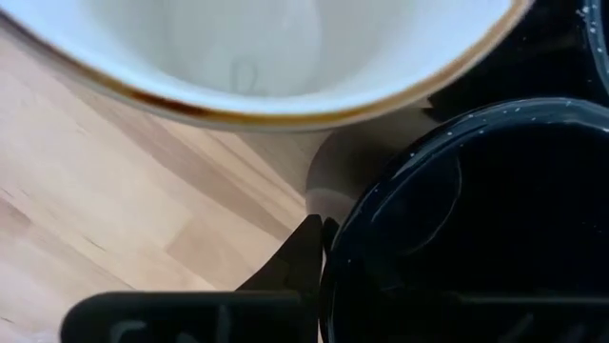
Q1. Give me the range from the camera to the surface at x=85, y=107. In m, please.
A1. 0.274 m

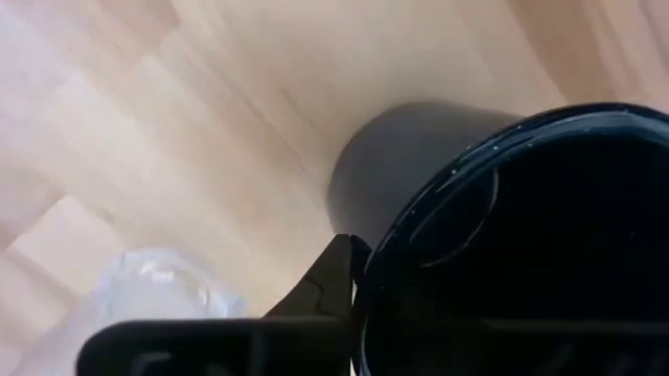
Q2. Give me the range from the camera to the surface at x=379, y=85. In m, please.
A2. 0.151 m

